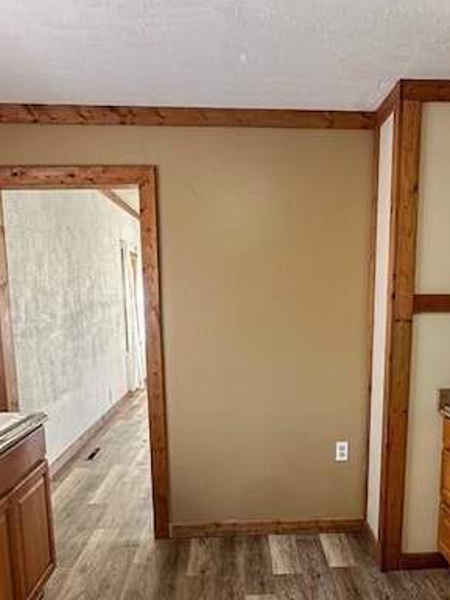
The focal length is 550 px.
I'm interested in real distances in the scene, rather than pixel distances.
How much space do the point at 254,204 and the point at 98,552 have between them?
218 cm

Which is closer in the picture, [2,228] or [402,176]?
[402,176]

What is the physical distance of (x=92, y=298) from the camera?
602cm

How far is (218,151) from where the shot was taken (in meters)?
3.27

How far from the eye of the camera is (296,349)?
3246 mm

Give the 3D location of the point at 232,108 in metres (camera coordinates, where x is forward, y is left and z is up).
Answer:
(3.24, -0.06, 1.01)

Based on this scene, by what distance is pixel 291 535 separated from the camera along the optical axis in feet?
10.4

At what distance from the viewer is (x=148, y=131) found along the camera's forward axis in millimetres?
3276

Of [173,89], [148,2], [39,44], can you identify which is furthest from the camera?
[173,89]

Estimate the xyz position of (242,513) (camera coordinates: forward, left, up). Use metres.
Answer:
(3.24, -0.11, -1.33)

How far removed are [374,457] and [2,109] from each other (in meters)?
2.79

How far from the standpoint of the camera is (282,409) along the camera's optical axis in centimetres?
324

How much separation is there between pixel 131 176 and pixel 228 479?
183 centimetres

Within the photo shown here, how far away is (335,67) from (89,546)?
9.35ft

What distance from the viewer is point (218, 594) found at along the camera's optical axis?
100 inches

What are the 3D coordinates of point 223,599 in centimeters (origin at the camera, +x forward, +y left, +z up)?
(249, 1, -147)

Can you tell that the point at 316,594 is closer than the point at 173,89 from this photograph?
Yes

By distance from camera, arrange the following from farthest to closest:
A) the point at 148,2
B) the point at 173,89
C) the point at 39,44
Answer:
the point at 173,89 > the point at 39,44 > the point at 148,2

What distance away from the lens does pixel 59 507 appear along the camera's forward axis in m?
3.77

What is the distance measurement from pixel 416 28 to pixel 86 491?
3537 millimetres

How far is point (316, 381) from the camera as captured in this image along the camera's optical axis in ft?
10.6

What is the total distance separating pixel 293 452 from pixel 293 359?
1.89 feet
